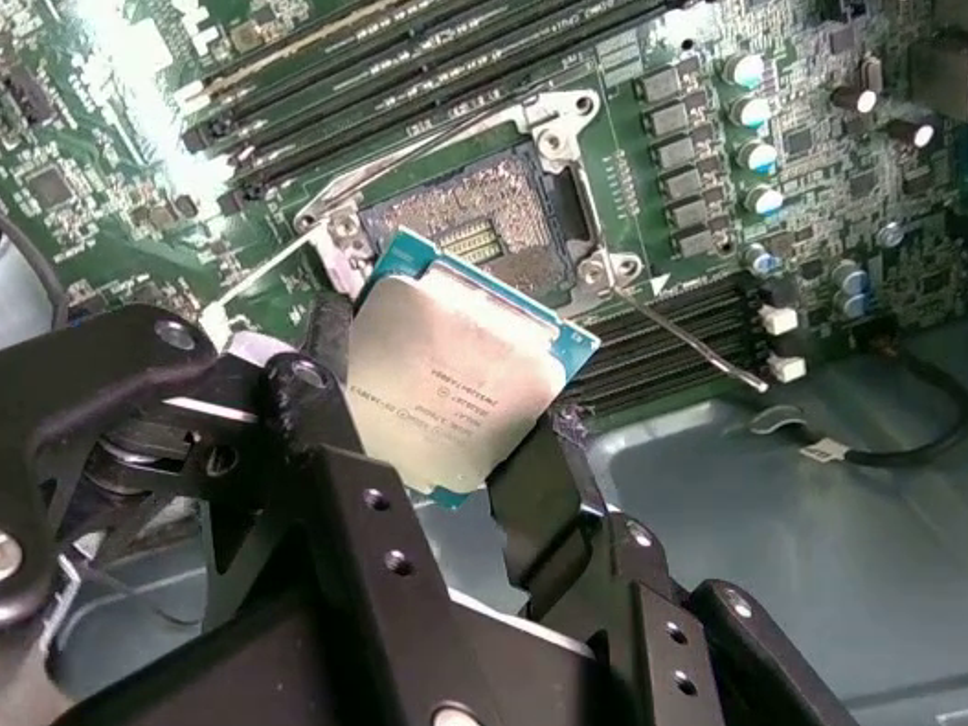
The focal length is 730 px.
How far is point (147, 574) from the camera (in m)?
0.337
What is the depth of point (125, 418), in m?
0.093
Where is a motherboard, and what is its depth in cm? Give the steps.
Position in the image: (733, 155)
Endpoints: (0, 202), (957, 202)
Span in the image = 957 - 0 = 957 px
Actual span ~ 31.3 cm
Distance = focal length * actual span / span in the image = 730 * 31.3 / 957 = 23.9 cm
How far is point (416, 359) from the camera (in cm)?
14.1
